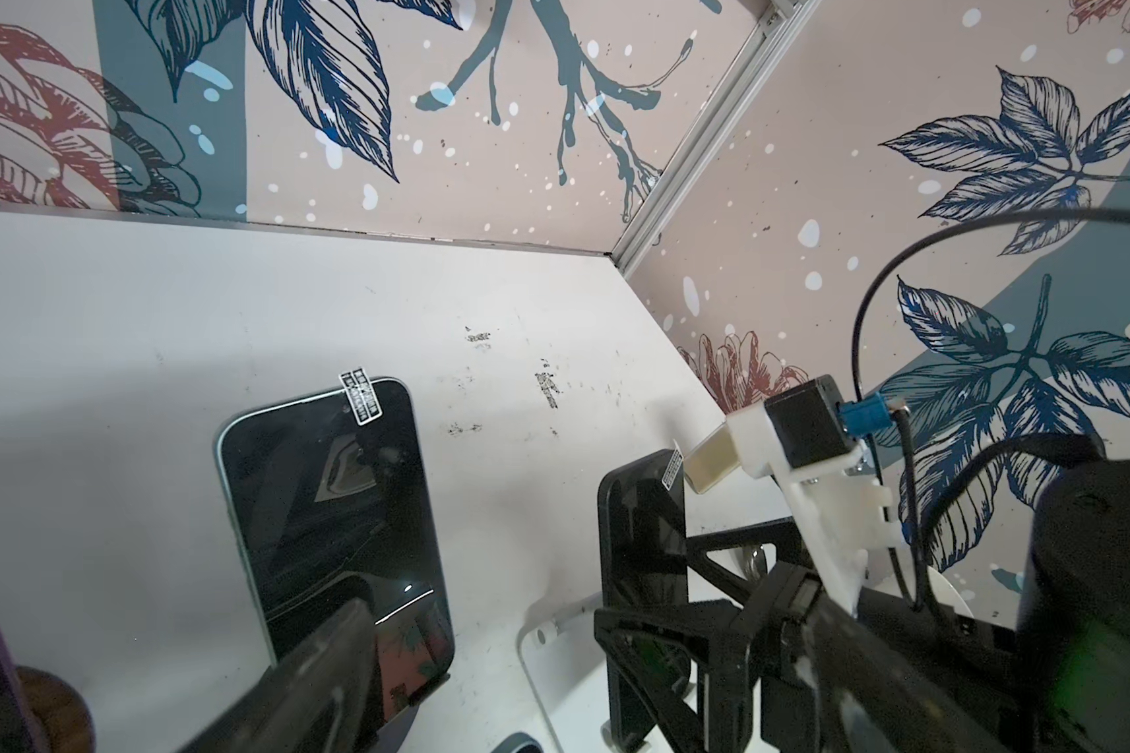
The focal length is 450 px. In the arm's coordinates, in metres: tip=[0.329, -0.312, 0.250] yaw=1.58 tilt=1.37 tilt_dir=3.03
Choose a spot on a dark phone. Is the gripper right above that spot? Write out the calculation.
Dark phone: pixel (323, 478)
Where the gripper would land: below the image
Error right in the image: about -0.067 m
Error up in the image: about 0.068 m
Image right, in the arm's axes = (cos(yaw), sin(yaw)) = (cos(1.58), sin(1.58)) = (-0.009, 1.000)
Image up, in the arm's axes = (-sin(yaw), cos(yaw)) = (-1.000, -0.009)
Move = error right * image right + error up * image up = -0.067 * (-0.009, 1.000) + 0.068 * (-1.000, -0.009) = (-0.067, -0.068) m
Goal = tip + move = (0.329, -0.312) + (-0.067, -0.068) = (0.262, -0.380) m
Length of the move = sqrt((-0.067)^2 + (-0.068)^2) = 0.095 m
Lined up (within 0.02 m)? 0.095 >= 0.02, so no
